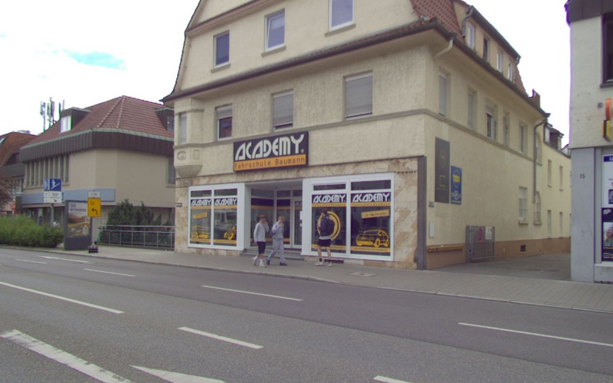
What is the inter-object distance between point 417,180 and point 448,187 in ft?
5.78

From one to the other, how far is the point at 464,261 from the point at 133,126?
92.4 ft

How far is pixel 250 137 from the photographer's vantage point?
734 inches

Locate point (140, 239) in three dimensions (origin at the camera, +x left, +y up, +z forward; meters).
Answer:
(10.46, -2.98, 28.60)

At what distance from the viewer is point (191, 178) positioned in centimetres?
2106

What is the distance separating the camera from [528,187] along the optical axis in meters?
23.3

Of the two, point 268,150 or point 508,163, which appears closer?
point 268,150

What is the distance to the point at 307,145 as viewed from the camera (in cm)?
1674

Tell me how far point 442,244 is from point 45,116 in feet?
264

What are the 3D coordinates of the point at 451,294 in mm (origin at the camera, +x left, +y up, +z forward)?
(-3147, -2186, 10027)

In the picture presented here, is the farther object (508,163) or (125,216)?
(125,216)

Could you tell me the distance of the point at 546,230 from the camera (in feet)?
85.7

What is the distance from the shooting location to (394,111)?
14725 millimetres

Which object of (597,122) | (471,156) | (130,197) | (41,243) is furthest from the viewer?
(130,197)

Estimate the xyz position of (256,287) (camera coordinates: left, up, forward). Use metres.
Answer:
(1.18, -2.21, 10.78)

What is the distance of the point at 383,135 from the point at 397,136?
0.51m

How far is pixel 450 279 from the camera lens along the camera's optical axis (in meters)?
12.2

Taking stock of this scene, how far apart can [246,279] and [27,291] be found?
5.36 metres

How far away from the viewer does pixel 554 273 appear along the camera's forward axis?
13.8 m

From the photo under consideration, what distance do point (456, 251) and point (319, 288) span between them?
686 cm

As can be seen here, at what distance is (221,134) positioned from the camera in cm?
2061

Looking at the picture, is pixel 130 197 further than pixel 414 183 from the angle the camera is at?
Yes

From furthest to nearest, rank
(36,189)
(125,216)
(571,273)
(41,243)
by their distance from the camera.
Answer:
(36,189), (125,216), (41,243), (571,273)
